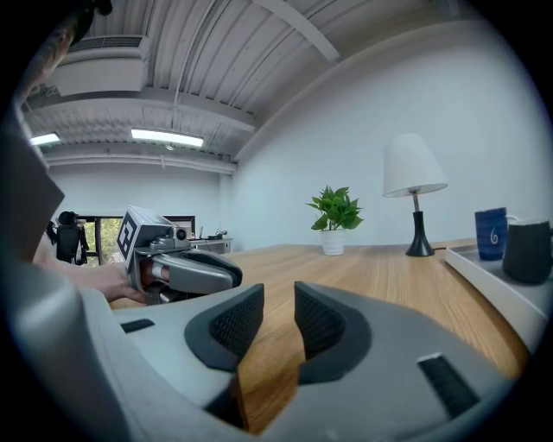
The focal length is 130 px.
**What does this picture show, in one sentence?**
A gripper's jaws point across a wooden table holding a potted plant, a lamp and some mugs, with a second gripper device off to the left.

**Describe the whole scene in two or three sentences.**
A fisheye view looks over a wood-grain tabletop in a bright room with pale walls and a ribbed ceiling. A leafy green plant in a white pot, a table lamp and a light-coloured tray with mugs stand on the table. Grey gripper jaws with black pads fill the foreground, and a hand is near another gripper device on the left.

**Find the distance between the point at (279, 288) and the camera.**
roughly 0.24 m

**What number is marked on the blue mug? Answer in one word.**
Six

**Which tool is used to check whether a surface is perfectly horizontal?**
A spirit level

